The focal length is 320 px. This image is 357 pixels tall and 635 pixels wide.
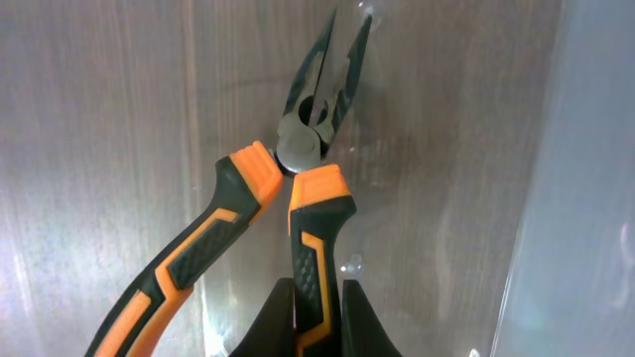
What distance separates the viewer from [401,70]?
0.492 feet

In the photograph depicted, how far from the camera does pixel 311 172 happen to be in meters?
0.105

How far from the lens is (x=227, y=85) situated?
0.151 m

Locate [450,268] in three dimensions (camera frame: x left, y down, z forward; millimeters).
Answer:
(-73, 48, 171)

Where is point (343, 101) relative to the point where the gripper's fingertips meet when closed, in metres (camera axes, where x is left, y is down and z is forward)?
(-0.012, -0.066, 0.037)

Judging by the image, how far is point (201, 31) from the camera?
146mm

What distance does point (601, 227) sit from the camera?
0.531 feet

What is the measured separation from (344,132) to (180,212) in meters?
0.093

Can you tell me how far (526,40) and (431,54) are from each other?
43 mm

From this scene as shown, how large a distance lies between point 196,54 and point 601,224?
21.6 centimetres

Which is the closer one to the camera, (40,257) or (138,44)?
(138,44)

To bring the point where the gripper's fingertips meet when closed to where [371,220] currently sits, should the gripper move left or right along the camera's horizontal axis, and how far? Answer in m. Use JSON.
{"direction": "right", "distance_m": 0.029}

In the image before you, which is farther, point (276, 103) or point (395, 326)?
point (395, 326)

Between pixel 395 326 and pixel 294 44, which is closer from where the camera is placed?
pixel 294 44

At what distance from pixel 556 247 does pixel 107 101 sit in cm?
23.6

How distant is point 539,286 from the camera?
0.555ft

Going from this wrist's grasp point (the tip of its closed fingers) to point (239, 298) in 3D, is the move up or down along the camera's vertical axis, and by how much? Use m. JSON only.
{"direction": "down", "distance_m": 0.032}

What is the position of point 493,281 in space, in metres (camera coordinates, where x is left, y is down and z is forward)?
(-0.096, 0.055, 0.171)

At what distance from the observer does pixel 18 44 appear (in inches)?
5.88

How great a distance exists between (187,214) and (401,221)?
110 millimetres

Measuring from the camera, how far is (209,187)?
0.532 feet

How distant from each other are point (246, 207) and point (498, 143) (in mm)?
126

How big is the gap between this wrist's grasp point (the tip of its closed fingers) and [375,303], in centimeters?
9.4

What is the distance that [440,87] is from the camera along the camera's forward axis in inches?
5.97

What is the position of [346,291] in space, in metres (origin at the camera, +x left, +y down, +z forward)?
(-0.008, 0.029, 0.083)
